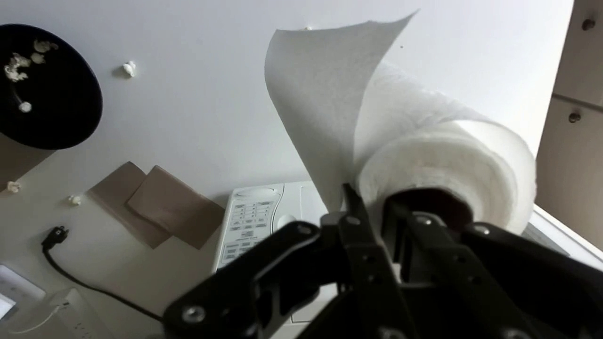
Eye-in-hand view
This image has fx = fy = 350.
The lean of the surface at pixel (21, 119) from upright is 54 degrees.
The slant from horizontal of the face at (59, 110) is 7 degrees.
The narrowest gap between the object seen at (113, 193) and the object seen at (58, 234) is 0.09 meters.
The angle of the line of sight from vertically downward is 24 degrees.
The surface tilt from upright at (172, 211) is 88 degrees.
